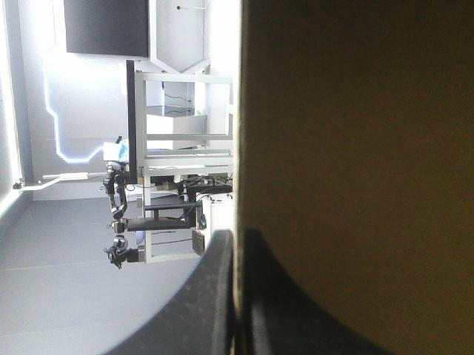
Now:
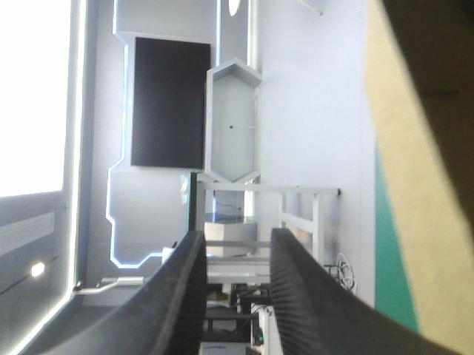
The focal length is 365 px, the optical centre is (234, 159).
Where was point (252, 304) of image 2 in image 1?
[197, 193]
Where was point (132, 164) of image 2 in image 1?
[68, 51]
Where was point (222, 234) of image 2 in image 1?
[171, 127]
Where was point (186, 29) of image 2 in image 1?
out of view
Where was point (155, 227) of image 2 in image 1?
[101, 120]
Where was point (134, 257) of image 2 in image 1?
[82, 151]
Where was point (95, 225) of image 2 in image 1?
[35, 118]
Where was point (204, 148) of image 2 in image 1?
[148, 34]
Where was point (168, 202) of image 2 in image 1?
[113, 94]
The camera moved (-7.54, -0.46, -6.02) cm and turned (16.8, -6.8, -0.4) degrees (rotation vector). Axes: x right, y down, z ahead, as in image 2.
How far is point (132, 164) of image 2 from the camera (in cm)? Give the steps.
In image 1: (68, 51)
Lens distortion: small
Without the rotation = (68, 51) rotated by (-16.8, 6.8, 0.4) degrees = (124, 162)
Disparity in x = 124 - 132 = -8 px, too small to triangulate
Depth ≈ 484.4 cm
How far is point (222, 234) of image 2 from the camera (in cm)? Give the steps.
In image 1: (171, 127)
Lens distortion: small
Without the rotation = (171, 127) rotated by (-16.8, 6.8, 0.4) degrees = (214, 235)
Disparity in x = 214 - 222 = -8 px, too small to triangulate
Depth ≈ 493.4 cm
